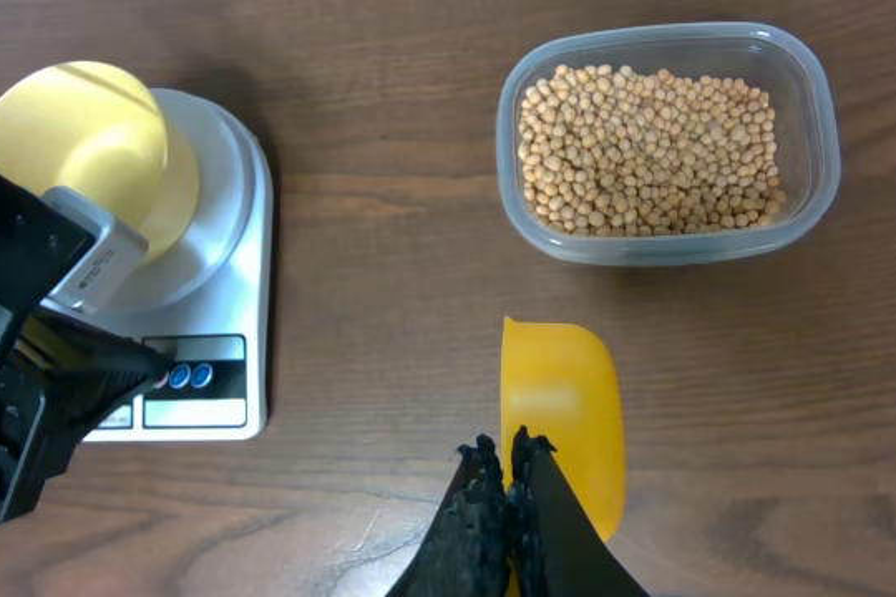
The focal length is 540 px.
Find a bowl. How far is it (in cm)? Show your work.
Position in the image: (752, 52)
Opposite edges: (498, 156), (836, 133)
Span in pixels = √((836 - 498)² + (156 - 133)²) = 339 px
True span ≈ 16.0 cm
Distance from the camera = focal length · true span / span in pixels = 540 · 16.0 / 339 = 25.5 cm
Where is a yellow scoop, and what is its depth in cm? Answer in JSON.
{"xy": [73, 133], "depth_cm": 31.1}
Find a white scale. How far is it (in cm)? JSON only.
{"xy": [188, 305], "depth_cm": 32.4}
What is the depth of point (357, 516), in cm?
31.4
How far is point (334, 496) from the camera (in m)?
0.317
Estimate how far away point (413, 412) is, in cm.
32.1
